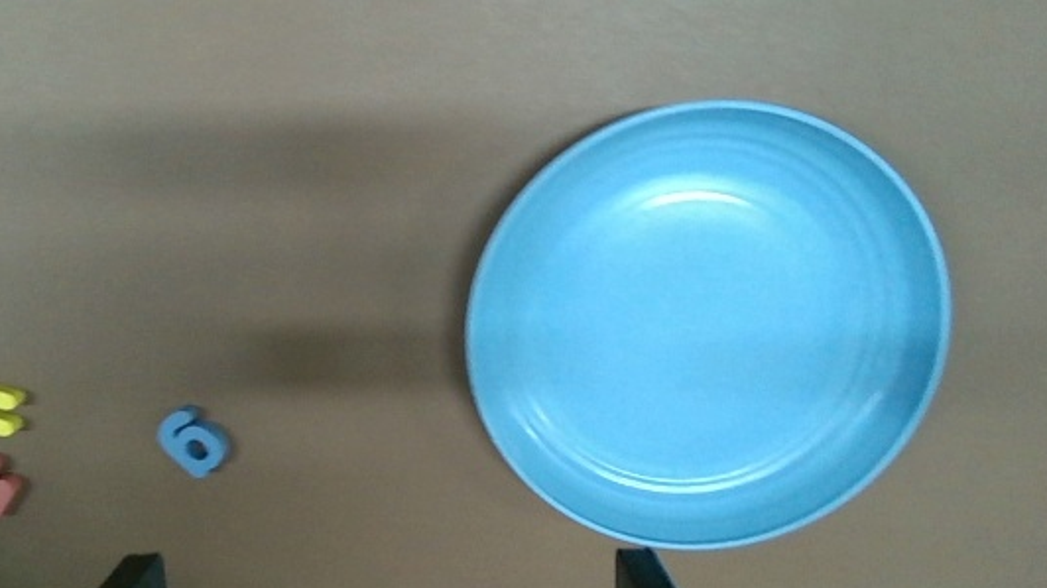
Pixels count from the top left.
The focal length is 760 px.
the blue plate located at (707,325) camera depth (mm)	335
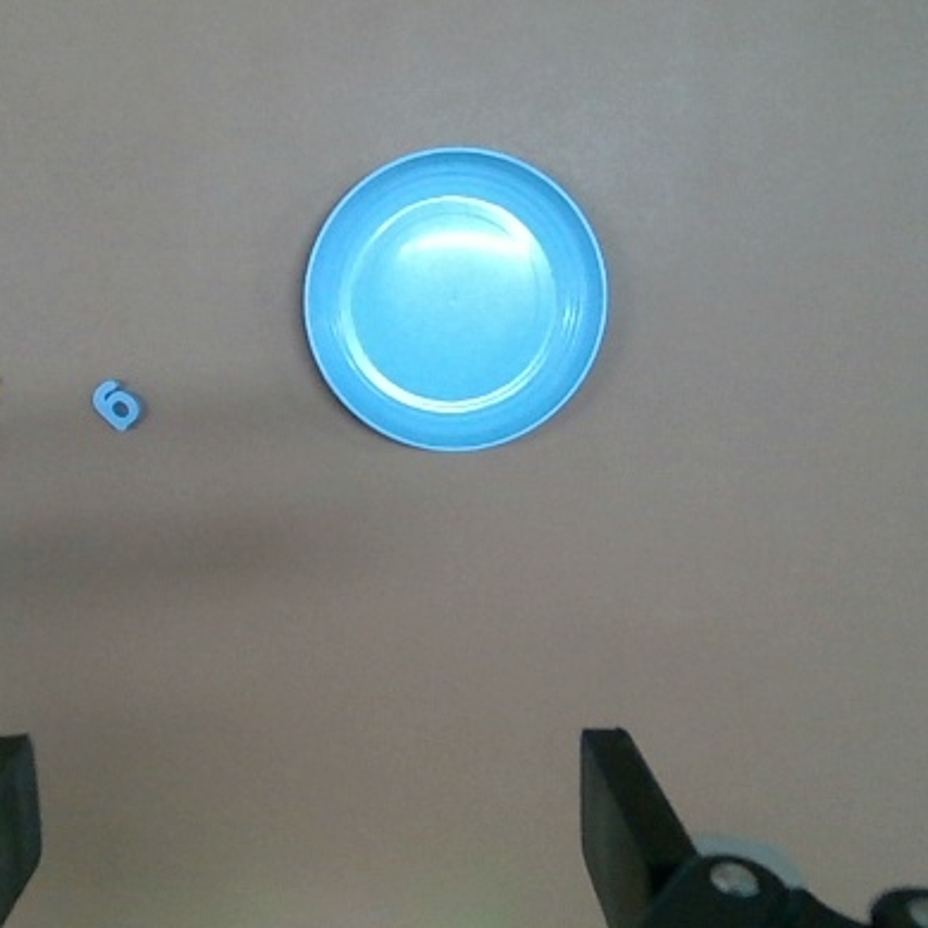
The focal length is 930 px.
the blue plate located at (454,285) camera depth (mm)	617
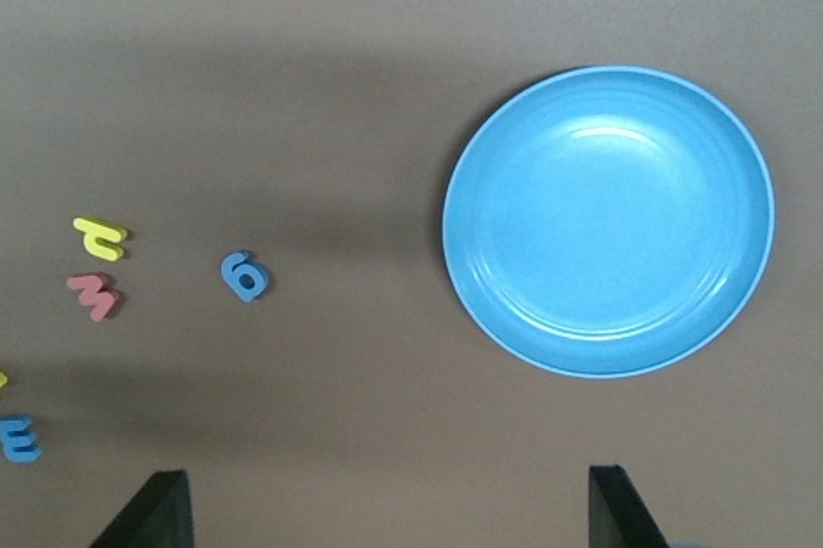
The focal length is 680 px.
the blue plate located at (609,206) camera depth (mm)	422
